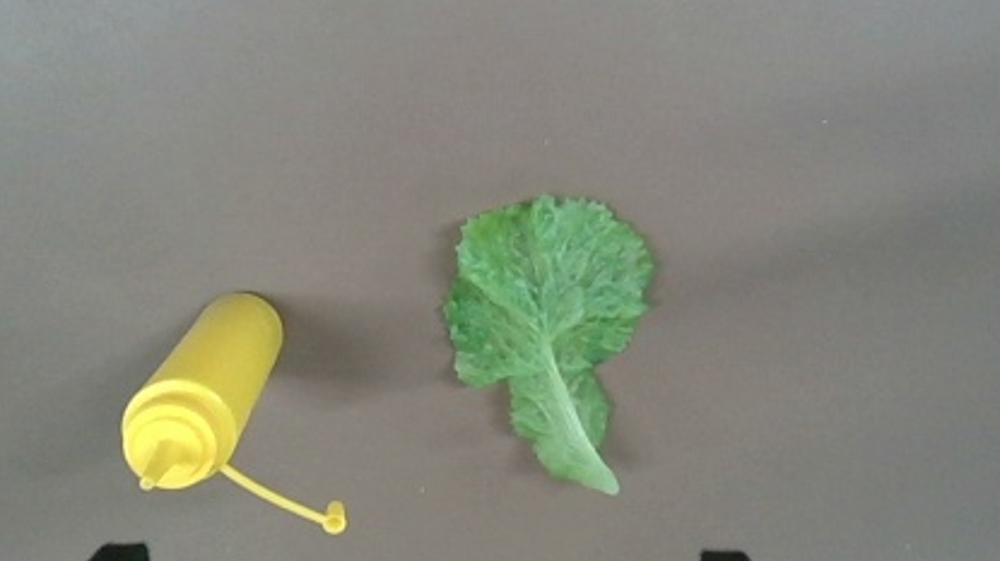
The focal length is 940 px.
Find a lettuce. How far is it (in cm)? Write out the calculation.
Location: (545, 304)
Opposite edges: (524, 439), (563, 199)
Size in the image = sqrt((563 - 524)**2 + (439 - 199)**2) = 243 px
Physical size ~ 14.0 cm
Depth = focal length * physical size / size in the image = 940 * 14.0 / 243 = 54.2 cm
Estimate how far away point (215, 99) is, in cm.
49.5
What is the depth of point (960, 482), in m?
0.580
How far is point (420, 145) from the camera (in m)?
0.508
